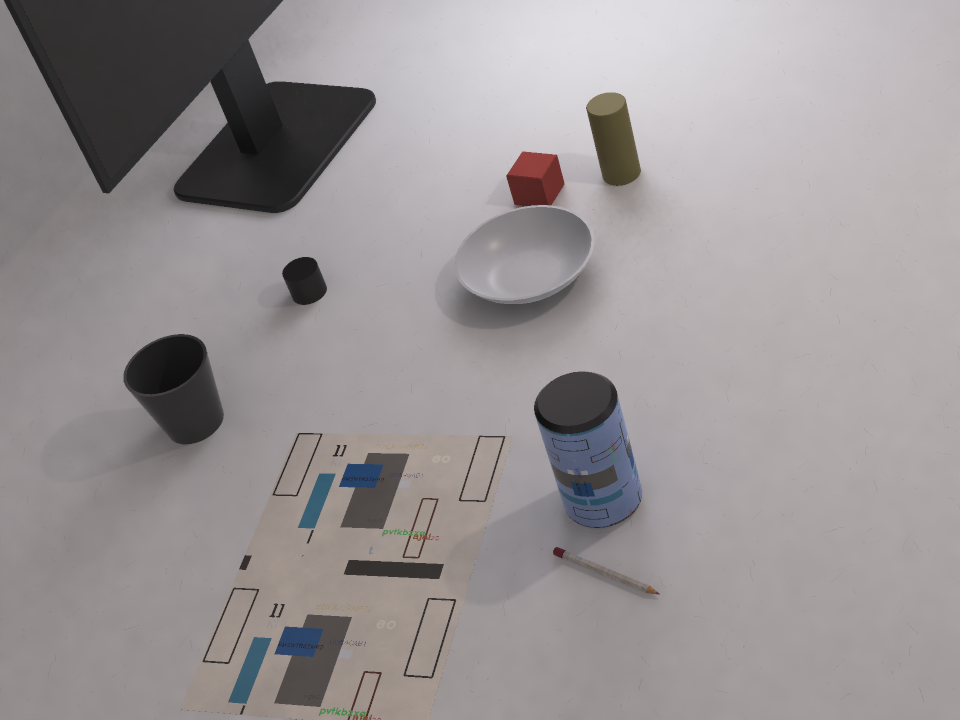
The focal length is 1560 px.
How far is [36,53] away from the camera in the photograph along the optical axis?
1.44 m

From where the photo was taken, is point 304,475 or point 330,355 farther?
point 330,355

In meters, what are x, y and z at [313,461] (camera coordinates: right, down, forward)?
(-0.150, 0.091, 1.402)

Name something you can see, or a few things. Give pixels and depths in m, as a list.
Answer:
- pencil (604, 571): 1.225 m
- bowl (524, 254): 1.533 m

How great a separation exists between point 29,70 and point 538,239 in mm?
881

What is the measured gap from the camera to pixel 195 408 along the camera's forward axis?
1.43 metres

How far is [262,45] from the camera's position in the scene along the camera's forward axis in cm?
196.1

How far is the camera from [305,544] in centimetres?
133.1

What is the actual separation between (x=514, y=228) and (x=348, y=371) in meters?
0.22

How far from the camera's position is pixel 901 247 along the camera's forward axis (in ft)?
4.65

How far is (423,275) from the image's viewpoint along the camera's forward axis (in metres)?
1.55

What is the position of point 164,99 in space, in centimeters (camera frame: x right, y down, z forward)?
(-32.4, -26.8, 159.8)

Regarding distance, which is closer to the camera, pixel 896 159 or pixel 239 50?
pixel 896 159

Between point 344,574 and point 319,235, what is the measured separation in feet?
1.54

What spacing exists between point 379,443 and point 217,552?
0.17m

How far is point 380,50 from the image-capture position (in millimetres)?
1883

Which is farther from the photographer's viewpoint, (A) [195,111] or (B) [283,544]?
(A) [195,111]

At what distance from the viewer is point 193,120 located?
1872 mm
